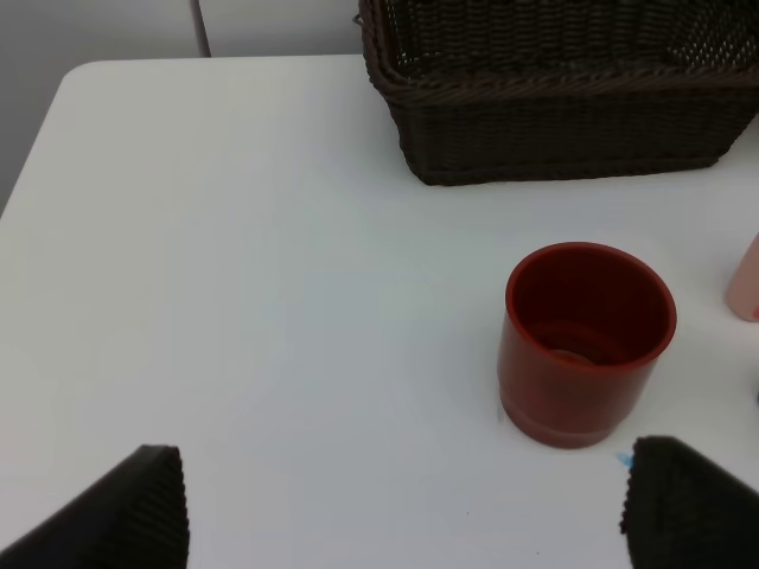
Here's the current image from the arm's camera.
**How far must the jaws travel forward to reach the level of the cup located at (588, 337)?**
290 millimetres

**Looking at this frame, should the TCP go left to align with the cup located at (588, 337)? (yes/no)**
no

